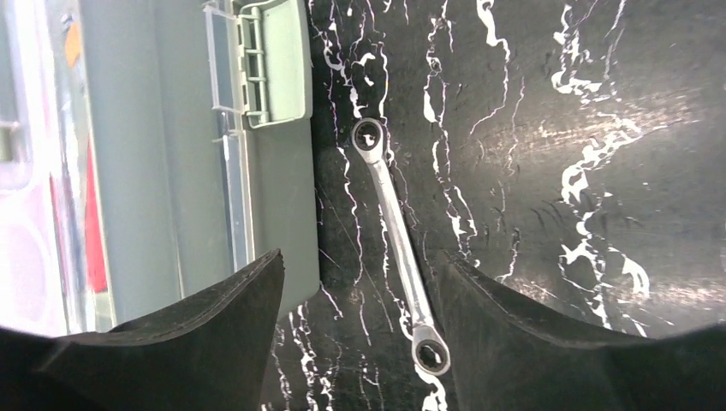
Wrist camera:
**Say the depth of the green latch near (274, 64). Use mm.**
Estimated at 270 mm.

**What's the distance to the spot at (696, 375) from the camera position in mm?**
The spot at (696, 375) sits about 37 mm away.

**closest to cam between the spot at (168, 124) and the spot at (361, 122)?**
It looks like the spot at (168, 124) is nearer.

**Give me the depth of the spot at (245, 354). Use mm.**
It's about 101 mm away.

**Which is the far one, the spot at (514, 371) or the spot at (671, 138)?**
Looks like the spot at (671, 138).

